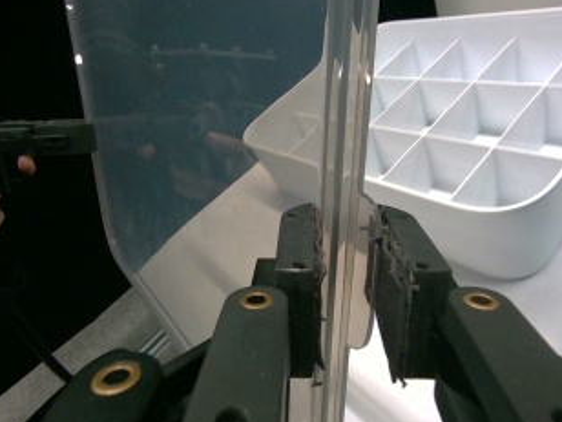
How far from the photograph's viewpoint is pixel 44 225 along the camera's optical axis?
46.84 inches

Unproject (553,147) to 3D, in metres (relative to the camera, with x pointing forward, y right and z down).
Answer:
(0.319, 0.232, -0.054)

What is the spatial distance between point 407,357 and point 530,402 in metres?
0.032

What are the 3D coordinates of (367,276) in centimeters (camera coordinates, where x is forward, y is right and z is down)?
(9.8, 2.2, 1.6)

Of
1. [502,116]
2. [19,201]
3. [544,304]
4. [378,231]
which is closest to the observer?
[378,231]

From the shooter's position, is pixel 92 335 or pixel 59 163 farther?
pixel 92 335

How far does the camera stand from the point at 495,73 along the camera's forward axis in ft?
1.182

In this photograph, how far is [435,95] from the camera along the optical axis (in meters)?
0.386

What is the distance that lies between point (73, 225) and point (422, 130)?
1.133 metres

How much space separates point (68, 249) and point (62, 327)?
0.921 feet

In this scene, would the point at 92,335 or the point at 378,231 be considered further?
the point at 92,335

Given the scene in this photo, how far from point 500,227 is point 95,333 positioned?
1.470 meters

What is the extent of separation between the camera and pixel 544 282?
247mm

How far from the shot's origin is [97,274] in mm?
1328

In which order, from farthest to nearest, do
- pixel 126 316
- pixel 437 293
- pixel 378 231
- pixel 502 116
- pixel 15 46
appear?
pixel 126 316 > pixel 15 46 > pixel 502 116 > pixel 378 231 > pixel 437 293

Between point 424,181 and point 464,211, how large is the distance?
0.120 meters

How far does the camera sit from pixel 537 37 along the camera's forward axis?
0.350 metres

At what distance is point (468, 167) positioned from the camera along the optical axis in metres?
0.307

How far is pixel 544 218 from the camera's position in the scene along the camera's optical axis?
0.217m

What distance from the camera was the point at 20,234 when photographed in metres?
1.163

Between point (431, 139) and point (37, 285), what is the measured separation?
128.4 centimetres

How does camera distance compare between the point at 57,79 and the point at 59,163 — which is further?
the point at 59,163

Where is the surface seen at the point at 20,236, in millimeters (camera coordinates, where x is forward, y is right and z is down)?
(1166, -730, 72)
